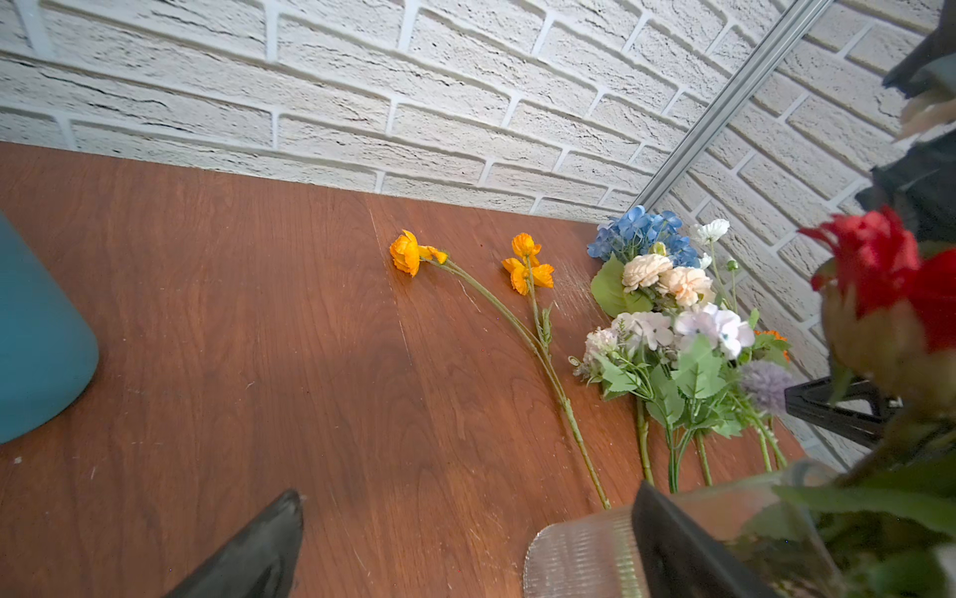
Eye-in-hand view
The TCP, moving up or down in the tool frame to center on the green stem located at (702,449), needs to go 24.7 centimetres down.
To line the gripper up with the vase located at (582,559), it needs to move 7.6 centimetres right.
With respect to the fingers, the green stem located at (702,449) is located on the right.
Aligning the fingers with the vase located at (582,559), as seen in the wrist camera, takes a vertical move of 15.7 centimetres down.
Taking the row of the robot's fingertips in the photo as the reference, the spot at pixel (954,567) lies below it.
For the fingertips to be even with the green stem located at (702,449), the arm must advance 23.6 centimetres.
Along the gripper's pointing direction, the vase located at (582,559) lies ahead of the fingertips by 6.9 centimetres.
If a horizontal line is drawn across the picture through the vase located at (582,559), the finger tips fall above it.
